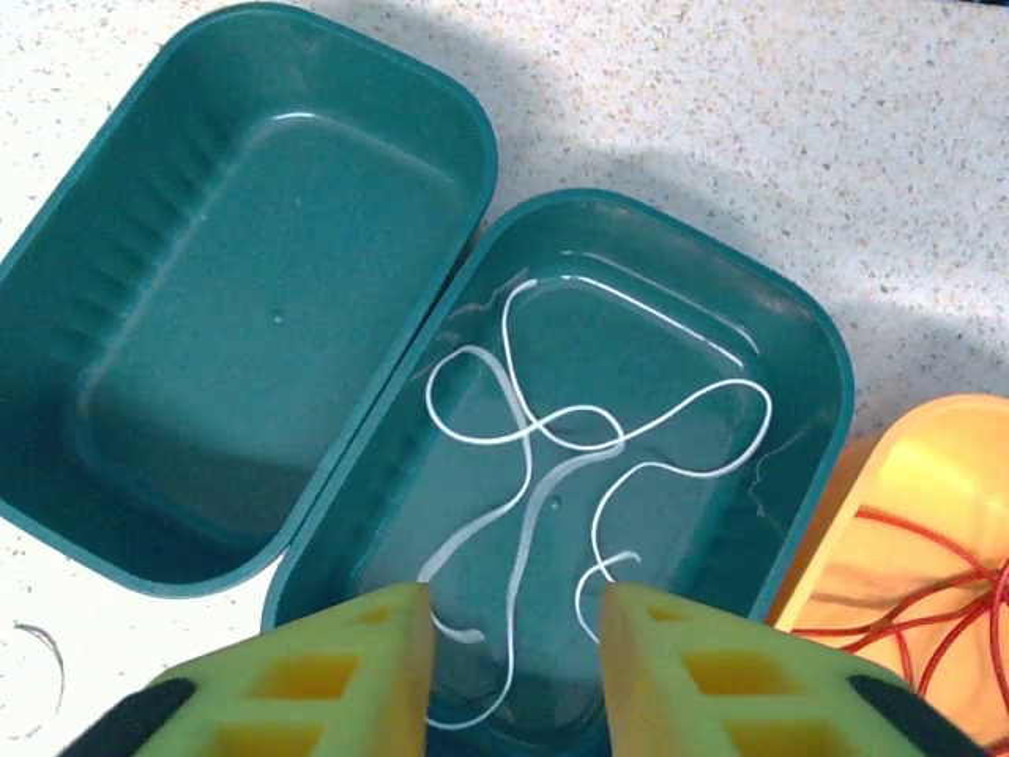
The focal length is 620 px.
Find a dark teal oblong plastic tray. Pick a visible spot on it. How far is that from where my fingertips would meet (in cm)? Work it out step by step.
Where the fingertips would meet: pixel (515, 614), depth ≈ 9.3 cm
Dark teal oblong plastic tray: pixel (218, 290), depth ≈ 31.5 cm
Ahead = object depth - fingertip depth = 31.5 - 9.3 = 22.2 cm
Right of the fingertips ≈ -14.9 cm
Down from the fingertips ≈ -8.3 cm
Total distance = √(ahead² + right² + down²) = √(22.2² + (-14.9)² + (-8.3)²) = 28.0 cm
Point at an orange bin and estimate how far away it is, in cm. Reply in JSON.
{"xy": [934, 472], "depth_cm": 29.1}
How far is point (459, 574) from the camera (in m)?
0.29
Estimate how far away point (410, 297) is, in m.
0.31
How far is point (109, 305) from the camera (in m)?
0.30
